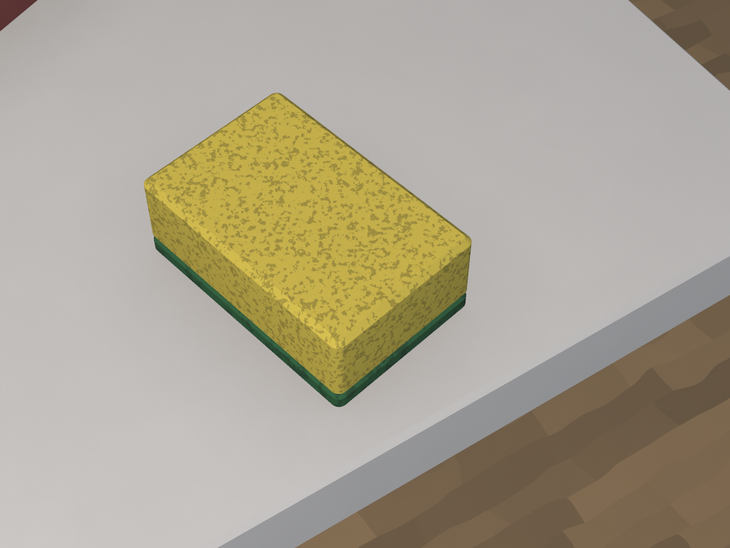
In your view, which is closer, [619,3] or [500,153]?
[500,153]

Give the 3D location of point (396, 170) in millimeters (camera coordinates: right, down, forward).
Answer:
(10, -34, 467)

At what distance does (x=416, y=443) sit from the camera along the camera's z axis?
16.26 inches

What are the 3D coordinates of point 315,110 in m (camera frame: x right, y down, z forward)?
(-0.017, -0.056, 0.484)

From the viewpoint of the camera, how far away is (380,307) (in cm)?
39.3

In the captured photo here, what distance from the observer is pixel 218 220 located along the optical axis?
41.1 centimetres

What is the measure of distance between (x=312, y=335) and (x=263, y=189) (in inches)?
2.05

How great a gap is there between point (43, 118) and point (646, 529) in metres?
0.762

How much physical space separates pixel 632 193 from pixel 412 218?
0.292 ft

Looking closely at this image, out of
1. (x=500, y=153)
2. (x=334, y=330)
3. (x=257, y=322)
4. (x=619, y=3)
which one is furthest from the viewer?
(x=619, y=3)

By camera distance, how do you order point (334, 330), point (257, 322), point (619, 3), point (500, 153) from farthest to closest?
point (619, 3), point (500, 153), point (257, 322), point (334, 330)

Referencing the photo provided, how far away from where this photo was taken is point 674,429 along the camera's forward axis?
117.3 cm

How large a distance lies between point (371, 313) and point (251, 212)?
5.0 centimetres

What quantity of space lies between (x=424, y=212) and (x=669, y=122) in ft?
0.376

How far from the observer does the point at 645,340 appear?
0.458 m

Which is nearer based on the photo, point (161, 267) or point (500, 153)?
point (161, 267)

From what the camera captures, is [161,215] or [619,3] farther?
[619,3]

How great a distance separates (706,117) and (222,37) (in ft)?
0.563

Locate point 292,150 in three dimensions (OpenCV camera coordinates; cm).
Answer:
(-2.2, -3.7, 42.8)

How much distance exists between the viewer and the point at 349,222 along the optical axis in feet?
1.349

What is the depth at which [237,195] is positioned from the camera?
417 millimetres

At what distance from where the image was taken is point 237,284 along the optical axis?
16.20 inches

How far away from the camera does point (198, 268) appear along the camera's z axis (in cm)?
42.8
